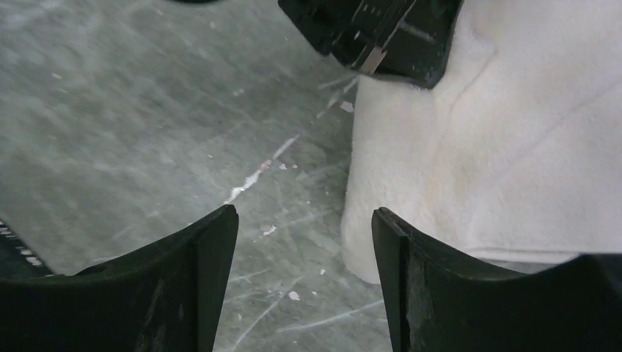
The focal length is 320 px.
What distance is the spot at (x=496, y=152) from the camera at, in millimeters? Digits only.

201

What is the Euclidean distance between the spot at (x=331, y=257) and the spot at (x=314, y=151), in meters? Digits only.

0.077

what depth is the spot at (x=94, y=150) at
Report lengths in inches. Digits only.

9.1

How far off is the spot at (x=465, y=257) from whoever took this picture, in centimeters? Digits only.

8.6

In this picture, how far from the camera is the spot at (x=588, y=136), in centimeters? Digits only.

19.9

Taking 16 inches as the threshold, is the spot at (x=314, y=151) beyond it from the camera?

No

